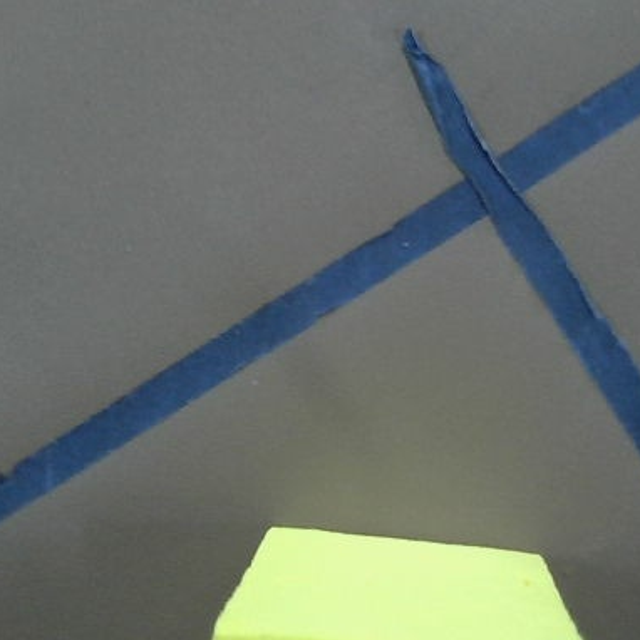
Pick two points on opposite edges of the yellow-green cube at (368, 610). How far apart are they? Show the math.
Real size ≈ 6.3 cm
Endpoints: (223, 610), (565, 610)
Size in pixels = 565 − 223 = 342 px
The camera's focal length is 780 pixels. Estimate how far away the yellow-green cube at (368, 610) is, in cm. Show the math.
Distance = focal length × real size / size in pixels = 780 × 6.3 / 342 = 14.4 cm
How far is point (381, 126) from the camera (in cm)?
18.3
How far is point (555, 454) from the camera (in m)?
0.18
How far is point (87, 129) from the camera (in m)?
0.19
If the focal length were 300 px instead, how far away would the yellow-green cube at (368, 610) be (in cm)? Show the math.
Distance = focal length × real size / size in pixels = 300 × 6.3 / 342 = 5.5 cm
